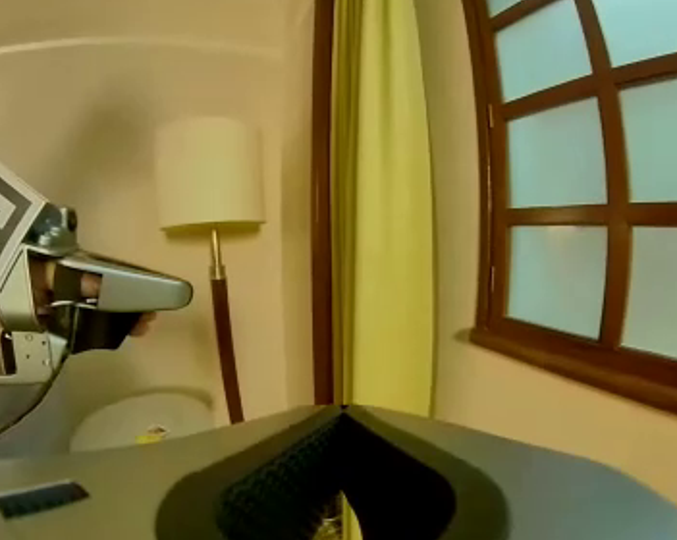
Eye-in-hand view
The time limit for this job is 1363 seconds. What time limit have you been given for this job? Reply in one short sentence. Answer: The time limit is 1363 seconds.
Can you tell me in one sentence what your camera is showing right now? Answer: I see a room corner with a floor lamp, a yellow-green curtain and a wood-framed window, with a hand-held or robotic gripper device at the left and dark gripper parts along the bottom.
Pick the nearer of the floor lamp at [209, 172] and the surface at [103, 215]. Answer: floor lamp at [209, 172]
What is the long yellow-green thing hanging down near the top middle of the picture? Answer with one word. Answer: Curtain
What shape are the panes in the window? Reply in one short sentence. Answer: The window panes are roughly rectangular.
